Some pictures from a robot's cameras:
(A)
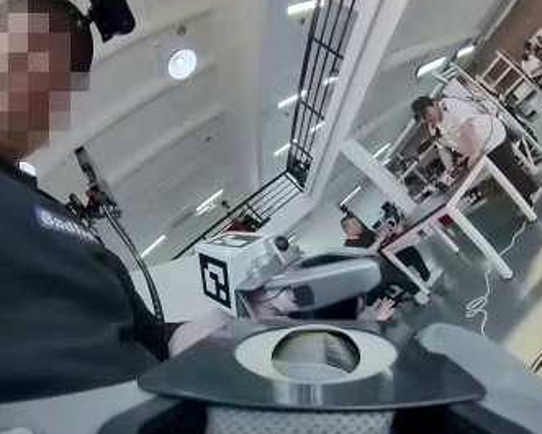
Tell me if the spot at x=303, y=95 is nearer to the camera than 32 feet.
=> Yes.
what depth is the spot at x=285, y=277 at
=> 0.8 feet.
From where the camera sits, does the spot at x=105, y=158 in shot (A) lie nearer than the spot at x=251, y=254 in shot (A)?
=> No.
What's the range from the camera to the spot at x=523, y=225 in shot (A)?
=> 4.9 feet.
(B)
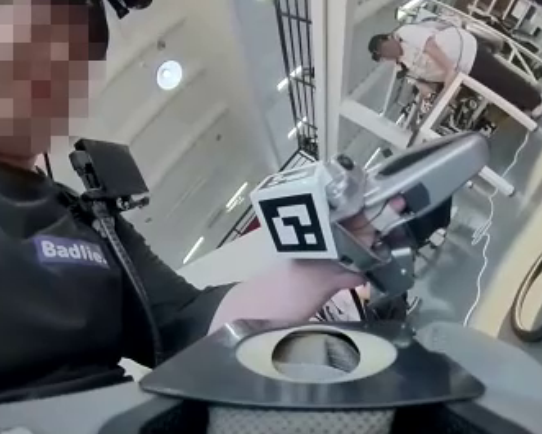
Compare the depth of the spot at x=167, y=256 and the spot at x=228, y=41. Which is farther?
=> The spot at x=167, y=256.
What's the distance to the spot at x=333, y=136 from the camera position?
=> 16.2 feet.
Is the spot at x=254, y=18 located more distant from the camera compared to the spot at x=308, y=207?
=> Yes.
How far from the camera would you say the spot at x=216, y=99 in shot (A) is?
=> 20.4 feet.
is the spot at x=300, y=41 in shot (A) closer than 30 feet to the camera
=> Yes.
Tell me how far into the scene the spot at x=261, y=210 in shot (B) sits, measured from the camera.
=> 0.7 feet.
